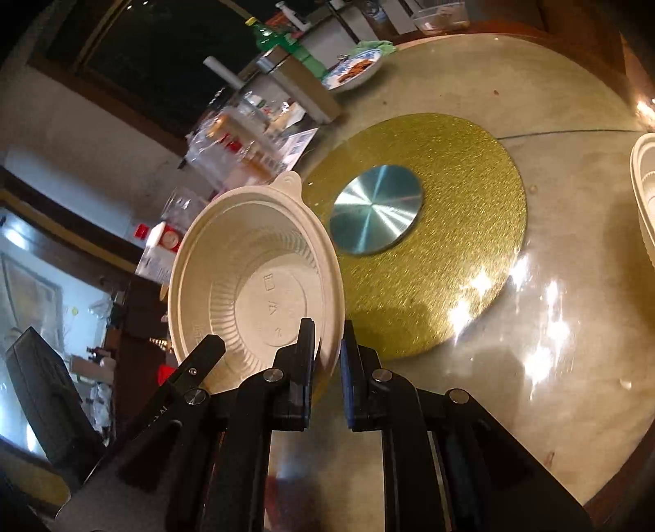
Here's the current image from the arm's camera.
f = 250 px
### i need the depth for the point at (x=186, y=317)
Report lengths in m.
About 0.173 meters.

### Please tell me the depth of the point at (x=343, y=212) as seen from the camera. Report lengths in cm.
About 30.1 centimeters.

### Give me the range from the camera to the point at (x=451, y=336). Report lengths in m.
About 0.178 meters.

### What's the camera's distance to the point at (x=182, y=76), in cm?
About 101.1 centimeters.

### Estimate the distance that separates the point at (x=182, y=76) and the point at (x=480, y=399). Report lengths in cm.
About 181.4 centimeters.

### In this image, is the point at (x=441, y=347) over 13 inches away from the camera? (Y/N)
N.

